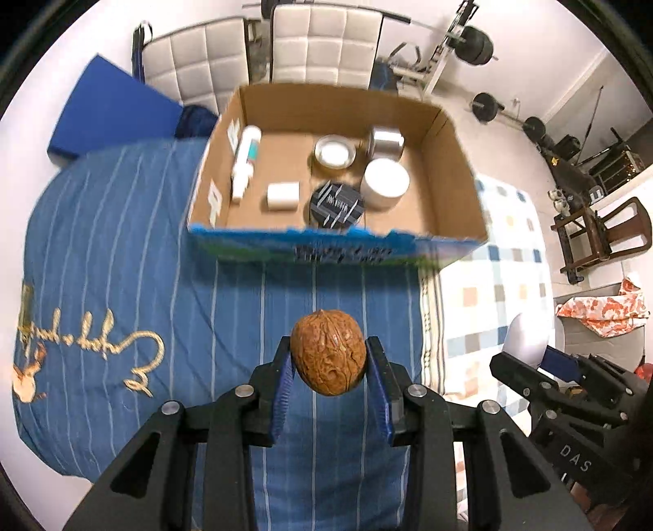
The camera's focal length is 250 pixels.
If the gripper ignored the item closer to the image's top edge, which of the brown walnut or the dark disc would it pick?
the brown walnut
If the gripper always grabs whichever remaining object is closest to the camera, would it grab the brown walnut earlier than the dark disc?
yes
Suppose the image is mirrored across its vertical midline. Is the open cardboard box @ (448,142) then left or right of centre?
left
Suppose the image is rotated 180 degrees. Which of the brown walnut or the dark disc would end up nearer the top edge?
the brown walnut
